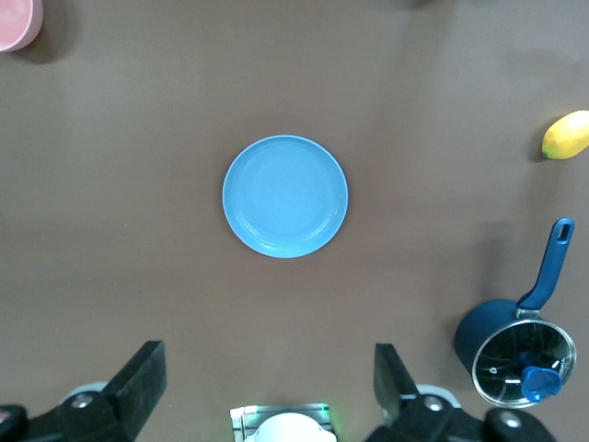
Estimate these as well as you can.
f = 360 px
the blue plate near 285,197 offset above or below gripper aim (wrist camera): 5.1 centimeters up
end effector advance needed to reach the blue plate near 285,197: 43.1 centimeters
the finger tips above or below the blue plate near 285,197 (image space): below
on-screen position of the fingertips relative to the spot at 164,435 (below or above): above
